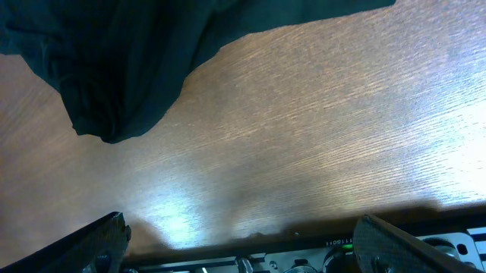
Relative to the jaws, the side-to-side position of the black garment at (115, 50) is 159 mm left.
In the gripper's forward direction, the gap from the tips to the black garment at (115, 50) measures 251 mm.
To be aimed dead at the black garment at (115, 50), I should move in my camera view up.
